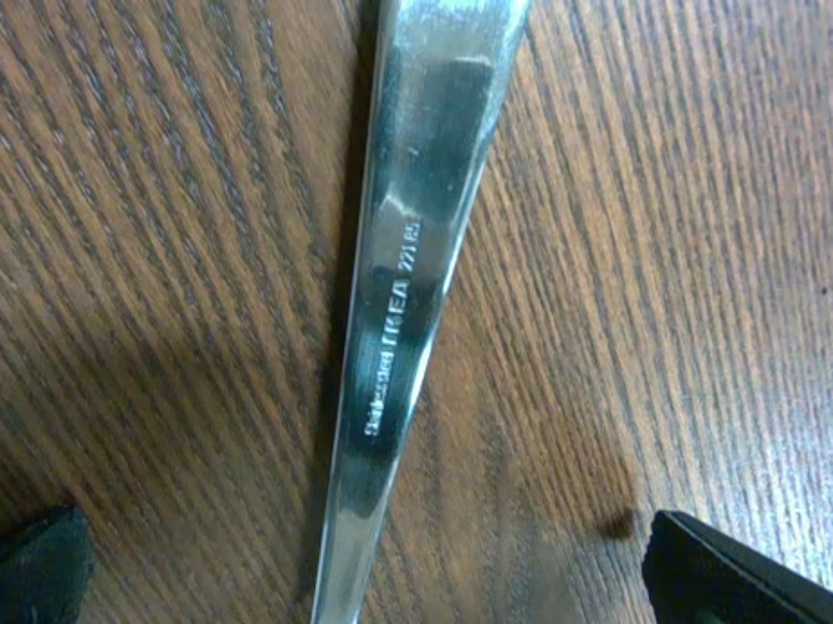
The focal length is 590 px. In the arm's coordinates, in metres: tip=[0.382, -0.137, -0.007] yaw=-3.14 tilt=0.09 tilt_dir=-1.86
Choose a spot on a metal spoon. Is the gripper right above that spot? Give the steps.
Metal spoon: at (448, 38)
Spot straight below the gripper: (359, 525)
Gap right in the picture ≈ 0.011 m
Gap up in the picture ≈ 0.074 m
Picture right, in the arm's axes = (cos(yaw), sin(yaw)) = (cos(-3.14), sin(-3.14)) = (-1.000, -0.002)
Picture up, in the arm's axes = (-sin(yaw), cos(yaw)) = (0.002, -1.000)
Move = gap right × picture right + gap up × picture up = 0.011 × (-1.000, -0.002) + 0.074 × (0.002, -1.000) = (-0.011, -0.074) m
Goal = tip + move = (0.382, -0.137) + (-0.011, -0.074) = (0.371, -0.211) m
Distance to move = √((-0.011)² + (-0.074)²) = 0.075 m
Lined up (within 0.02 m)? 0.075 ≥ 0.02, so no
